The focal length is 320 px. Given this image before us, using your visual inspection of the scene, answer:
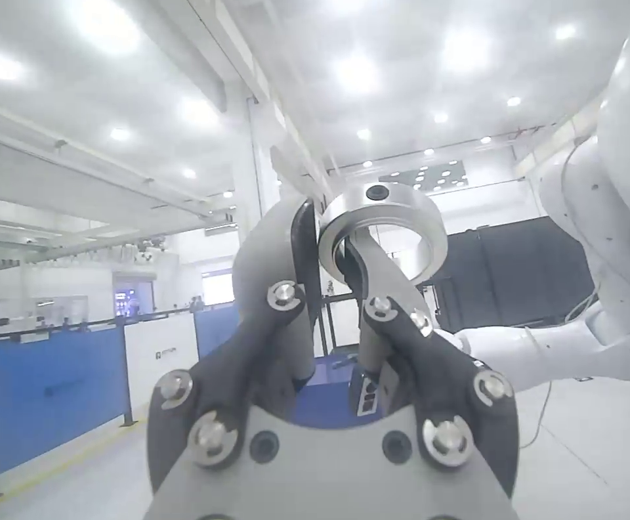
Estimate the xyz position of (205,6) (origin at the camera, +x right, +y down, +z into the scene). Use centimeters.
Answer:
(-132.3, -299.1, 343.7)

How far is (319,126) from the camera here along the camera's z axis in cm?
643.5

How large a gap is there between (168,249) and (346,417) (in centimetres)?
634.3

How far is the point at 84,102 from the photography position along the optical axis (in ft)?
13.409

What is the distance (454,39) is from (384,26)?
1.235 meters

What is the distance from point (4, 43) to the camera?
3.103m

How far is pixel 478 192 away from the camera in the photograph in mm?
7056

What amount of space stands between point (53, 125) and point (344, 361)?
16.769ft

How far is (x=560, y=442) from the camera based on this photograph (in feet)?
5.964

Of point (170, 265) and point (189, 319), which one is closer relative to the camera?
point (189, 319)

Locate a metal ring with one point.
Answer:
(380, 218)

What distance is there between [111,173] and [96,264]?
177.3cm

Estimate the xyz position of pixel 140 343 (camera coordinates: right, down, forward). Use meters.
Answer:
(-2.062, 0.986, 3.893)

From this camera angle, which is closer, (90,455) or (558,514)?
(558,514)

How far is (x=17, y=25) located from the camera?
118.73 inches

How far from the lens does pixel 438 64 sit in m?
5.049

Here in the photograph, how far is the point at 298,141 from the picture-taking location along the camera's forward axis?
20.067ft

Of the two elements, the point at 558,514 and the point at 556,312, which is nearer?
the point at 558,514
